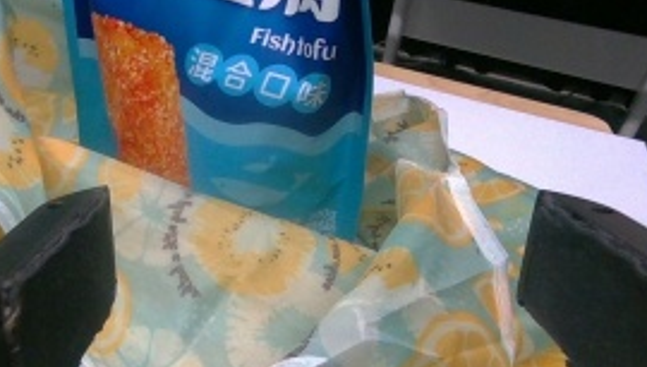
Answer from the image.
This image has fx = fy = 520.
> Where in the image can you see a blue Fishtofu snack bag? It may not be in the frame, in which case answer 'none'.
(x=219, y=39)
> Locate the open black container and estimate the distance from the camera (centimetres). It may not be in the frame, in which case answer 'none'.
none
